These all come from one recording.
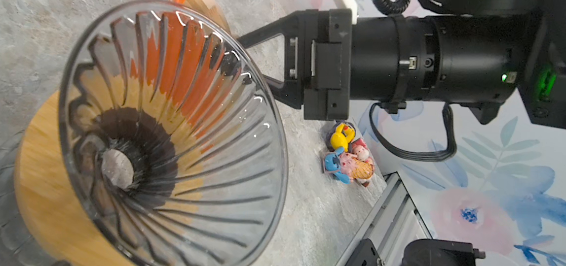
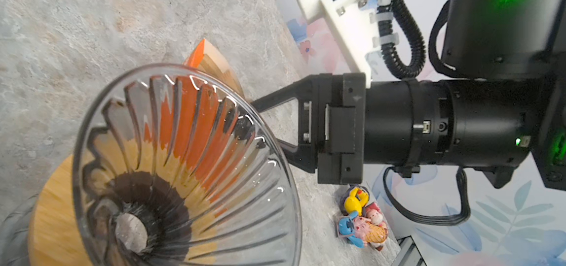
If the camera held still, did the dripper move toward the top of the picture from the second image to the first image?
Yes
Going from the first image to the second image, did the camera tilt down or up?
Up
